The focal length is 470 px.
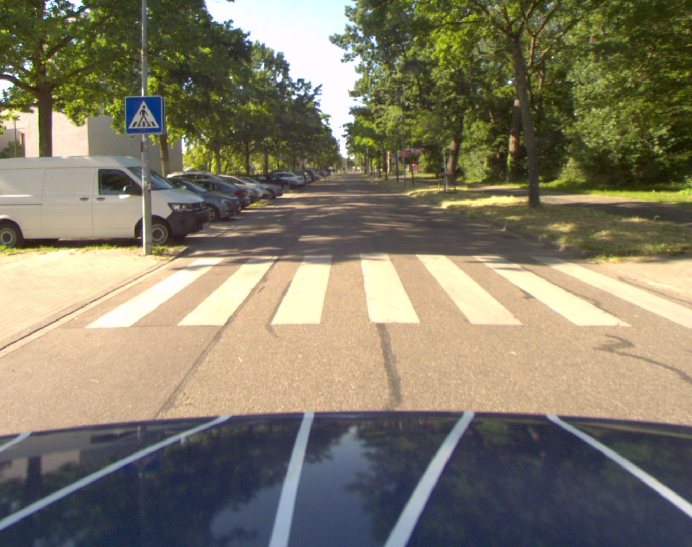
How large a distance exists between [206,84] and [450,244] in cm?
1754

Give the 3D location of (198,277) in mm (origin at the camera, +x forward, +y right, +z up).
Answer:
(7938, -2521, -50)

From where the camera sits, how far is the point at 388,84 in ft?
94.5

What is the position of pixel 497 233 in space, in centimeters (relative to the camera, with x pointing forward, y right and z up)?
(1303, 397, 113)

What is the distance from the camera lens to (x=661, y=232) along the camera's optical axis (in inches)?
410

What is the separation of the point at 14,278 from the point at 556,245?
1027cm

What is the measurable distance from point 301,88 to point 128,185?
5406cm

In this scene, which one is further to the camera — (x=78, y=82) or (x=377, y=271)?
(x=78, y=82)

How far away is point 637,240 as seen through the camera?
9710 mm

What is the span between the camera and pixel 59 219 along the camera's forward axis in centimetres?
988

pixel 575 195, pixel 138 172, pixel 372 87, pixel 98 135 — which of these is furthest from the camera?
pixel 98 135

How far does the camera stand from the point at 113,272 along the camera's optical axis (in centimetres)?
841

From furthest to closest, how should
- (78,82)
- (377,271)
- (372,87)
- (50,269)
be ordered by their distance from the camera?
(372,87) → (78,82) → (50,269) → (377,271)

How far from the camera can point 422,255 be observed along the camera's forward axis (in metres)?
9.38

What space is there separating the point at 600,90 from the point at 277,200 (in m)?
17.2

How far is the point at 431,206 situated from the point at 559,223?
9.07 metres

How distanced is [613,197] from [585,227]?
9.49 metres

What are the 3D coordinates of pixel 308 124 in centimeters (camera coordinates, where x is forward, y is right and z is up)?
(5944, -516, 1945)

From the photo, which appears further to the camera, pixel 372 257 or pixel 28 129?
pixel 28 129

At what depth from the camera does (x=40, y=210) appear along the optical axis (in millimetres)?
9853

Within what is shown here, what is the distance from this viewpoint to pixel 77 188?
9867 mm

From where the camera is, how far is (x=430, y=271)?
7961 mm
